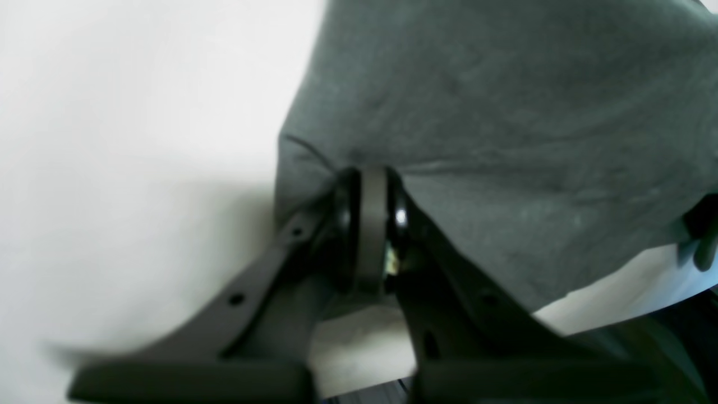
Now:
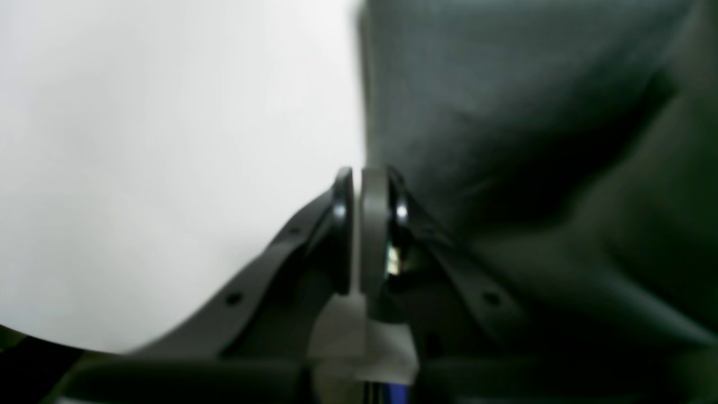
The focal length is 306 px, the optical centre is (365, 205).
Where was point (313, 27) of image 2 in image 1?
out of view
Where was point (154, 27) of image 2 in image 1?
out of view
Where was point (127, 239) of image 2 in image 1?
out of view
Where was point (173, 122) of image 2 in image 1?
out of view
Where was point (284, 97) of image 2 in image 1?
out of view
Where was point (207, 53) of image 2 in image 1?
out of view
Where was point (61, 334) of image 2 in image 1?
out of view
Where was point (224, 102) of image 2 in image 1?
out of view
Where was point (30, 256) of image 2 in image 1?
out of view
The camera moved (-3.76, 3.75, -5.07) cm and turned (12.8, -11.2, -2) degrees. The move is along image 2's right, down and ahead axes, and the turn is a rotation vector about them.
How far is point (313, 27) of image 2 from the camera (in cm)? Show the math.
Same point in image 1: out of view, so can't triangulate
Estimated depth ≈ 11.9 cm
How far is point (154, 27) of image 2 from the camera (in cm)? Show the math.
Same point in image 1: out of view, so can't triangulate
Estimated depth ≈ 11.7 cm
